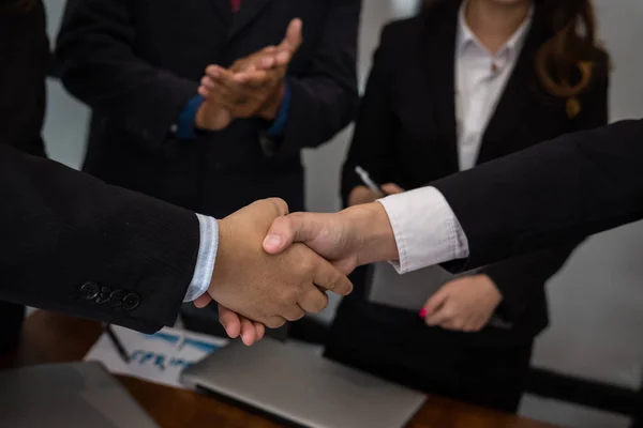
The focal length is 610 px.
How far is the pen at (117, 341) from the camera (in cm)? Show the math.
Edge pixels: (105, 324), (129, 362)
True size across the view: about 7.9 cm
Apparent size = sqrt((129 - 105)^2 + (362 - 324)^2) = 45 px
Depth = focal length * true size / apparent size = 610 * 7.9 / 45 = 107.1 cm
